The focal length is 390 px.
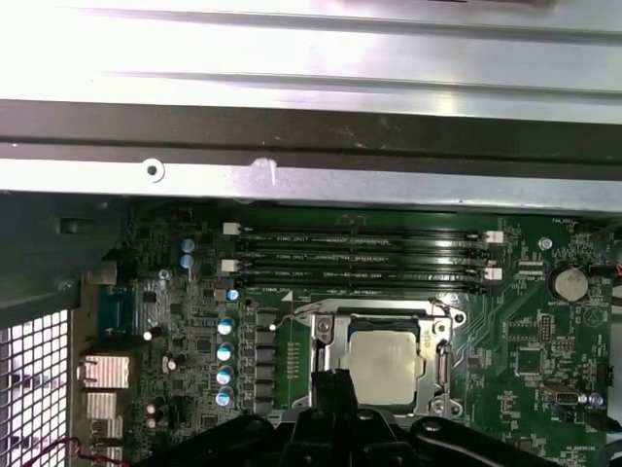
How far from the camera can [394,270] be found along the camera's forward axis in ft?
0.749

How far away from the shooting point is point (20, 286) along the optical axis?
0.136 m

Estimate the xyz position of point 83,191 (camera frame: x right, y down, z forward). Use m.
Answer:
(-0.047, -0.010, 0.079)

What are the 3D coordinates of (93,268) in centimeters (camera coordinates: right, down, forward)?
(-11.3, 1.6, 20.1)

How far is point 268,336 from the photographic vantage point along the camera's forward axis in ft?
0.730

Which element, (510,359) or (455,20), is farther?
(455,20)

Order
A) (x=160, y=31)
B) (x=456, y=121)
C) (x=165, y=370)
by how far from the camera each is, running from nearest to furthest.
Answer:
(x=456, y=121) → (x=165, y=370) → (x=160, y=31)

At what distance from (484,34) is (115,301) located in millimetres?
289

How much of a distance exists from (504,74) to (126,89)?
0.251 metres

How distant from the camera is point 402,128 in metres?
0.079

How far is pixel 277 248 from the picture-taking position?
0.227 m

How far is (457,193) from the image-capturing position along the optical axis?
3.16 inches

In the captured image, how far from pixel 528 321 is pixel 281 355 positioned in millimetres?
151

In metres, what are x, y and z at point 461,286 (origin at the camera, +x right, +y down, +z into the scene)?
(0.090, 0.029, 0.228)

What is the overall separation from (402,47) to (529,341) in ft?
0.668

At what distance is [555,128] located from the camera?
0.261 feet

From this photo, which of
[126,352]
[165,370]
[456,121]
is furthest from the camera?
[165,370]

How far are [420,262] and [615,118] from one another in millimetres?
178

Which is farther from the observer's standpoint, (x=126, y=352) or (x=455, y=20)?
(x=455, y=20)

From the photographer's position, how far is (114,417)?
0.200m

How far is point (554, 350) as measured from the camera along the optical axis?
0.234 m

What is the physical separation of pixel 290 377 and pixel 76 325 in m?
0.119

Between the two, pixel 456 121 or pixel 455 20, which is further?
pixel 455 20
